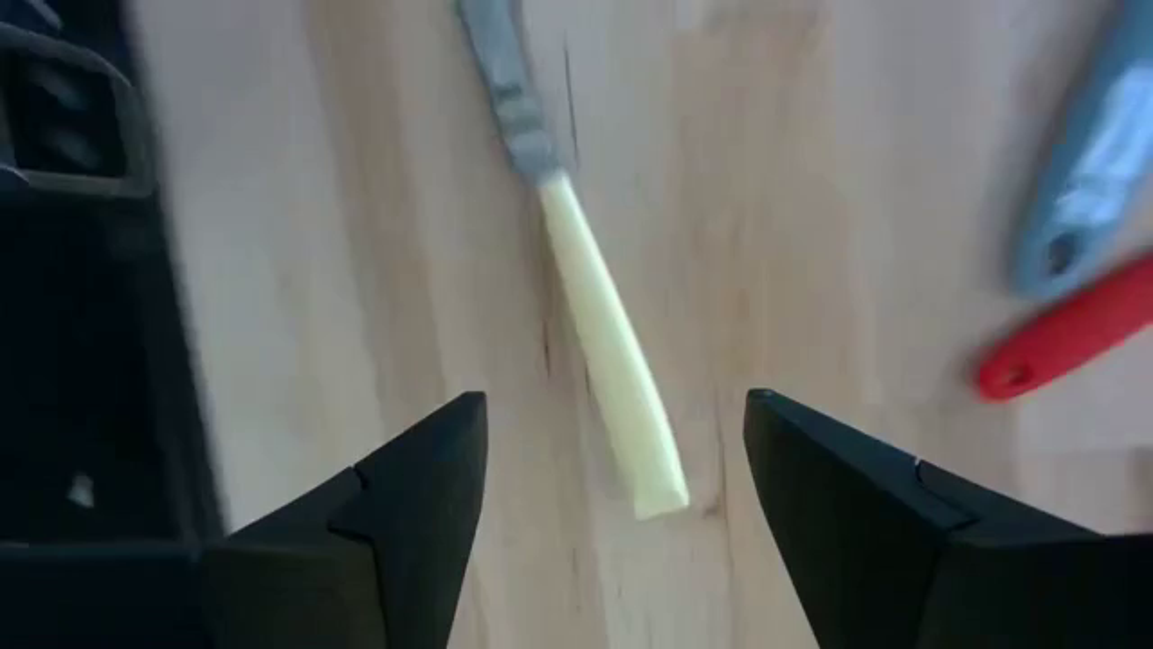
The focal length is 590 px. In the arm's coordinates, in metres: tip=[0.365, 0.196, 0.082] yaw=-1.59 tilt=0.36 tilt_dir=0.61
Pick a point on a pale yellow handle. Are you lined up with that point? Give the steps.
Pale yellow handle: at (622, 381)
Where the gripper would land: (660, 360)
Error right in the image ≈ -0.012 m
Error up in the image ≈ -0.007 m
Image right, in the arm's axes = (cos(yaw), sin(yaw)) = (cos(-1.59), sin(-1.59)) = (-0.019, -1.000)
Image up, in the arm's axes = (-sin(yaw), cos(yaw)) = (1.000, -0.019)
Move = error right × image right + error up × image up = -0.012 × (-0.019, -1.000) + (-0.007) × (1.000, -0.019) = (-0.007, 0.012) m
Goal = tip + move = (0.365, 0.196) + (-0.007, 0.012) = (0.358, 0.208) m
Length of the move = √((-0.007)² + 0.012²) = 0.014 m
Lined up (within 0.02 m)? 0.014 < 0.02, so yes
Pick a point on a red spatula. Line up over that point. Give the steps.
Red spatula: at (1107, 312)
Where the gripper would land: (660, 360)
Error right in the image ≈ 0.124 m
Error up in the image ≈ 0.016 m
Image right, in the arm's axes = (cos(yaw), sin(yaw)) = (cos(-1.59), sin(-1.59)) = (-0.019, -1.000)
Image up, in the arm's axes = (-sin(yaw), cos(yaw)) = (1.000, -0.019)
Move = error right × image right + error up × image up = 0.124 × (-0.019, -1.000) + 0.016 × (1.000, -0.019) = (0.014, -0.124) m
Goal = tip + move = (0.365, 0.196) + (0.014, -0.124) = (0.379, 0.072) m
Length of the move = √(0.014² + (-0.124)²) = 0.125 m
Lined up before the move (within 0.02 m)? 0.125 ≥ 0.02, so no
